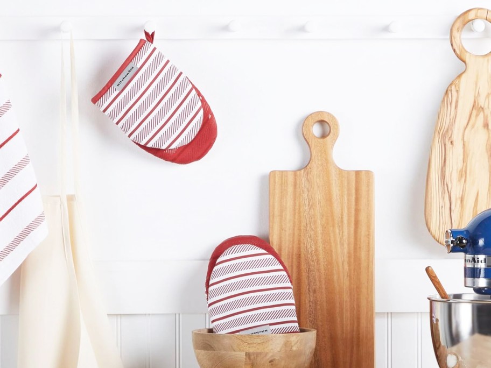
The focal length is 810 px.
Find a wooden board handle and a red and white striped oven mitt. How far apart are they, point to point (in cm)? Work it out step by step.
Wooden board handle: pixel (322, 141), depth ~ 136.0 cm
Red and white striped oven mitt: pixel (158, 106), depth ~ 133.8 cm
Difference across the image ~ 27.8 cm
Depth difference = 136.0 - 133.8 = 2.2 cm
Distance = sqrt(difference across the image**2 + depth difference**2) = sqrt(27.8**2 + 2.2**2) = 27.9 cm
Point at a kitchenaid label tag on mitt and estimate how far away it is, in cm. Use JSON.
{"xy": [257, 331], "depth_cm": 127.8}
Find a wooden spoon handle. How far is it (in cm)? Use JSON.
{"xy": [436, 283], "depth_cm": 120.9}
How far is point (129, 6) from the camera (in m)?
1.39
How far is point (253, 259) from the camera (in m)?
1.31
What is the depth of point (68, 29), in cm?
135.4
